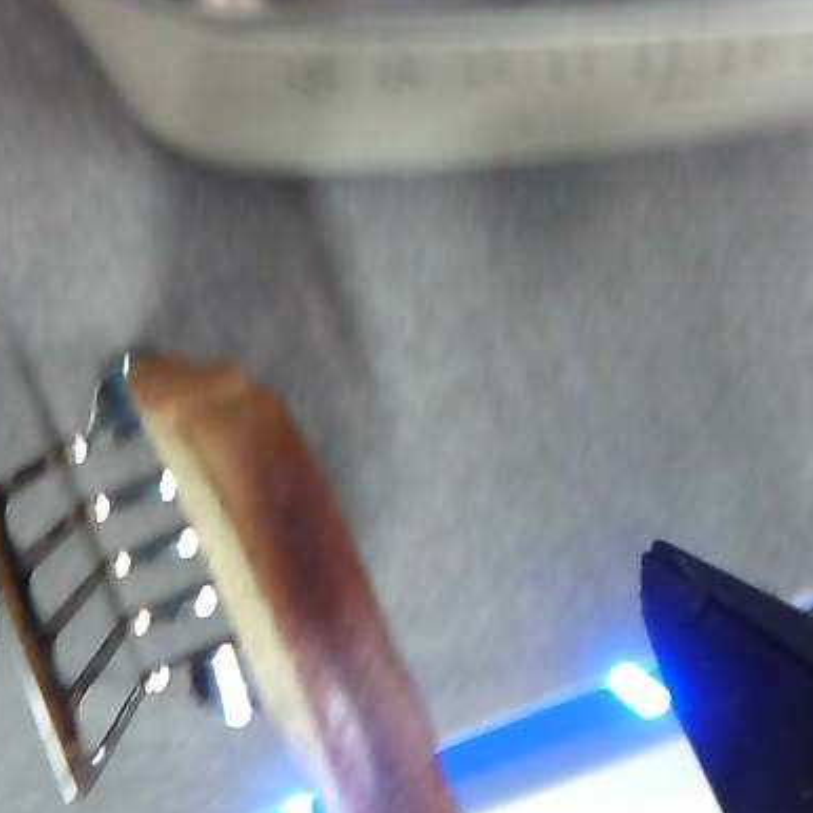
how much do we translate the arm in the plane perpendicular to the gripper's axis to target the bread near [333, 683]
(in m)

Adjust 0.002 m right and 0.028 m down.

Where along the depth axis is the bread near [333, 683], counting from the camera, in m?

Roughly 0.155 m from the viewpoint.

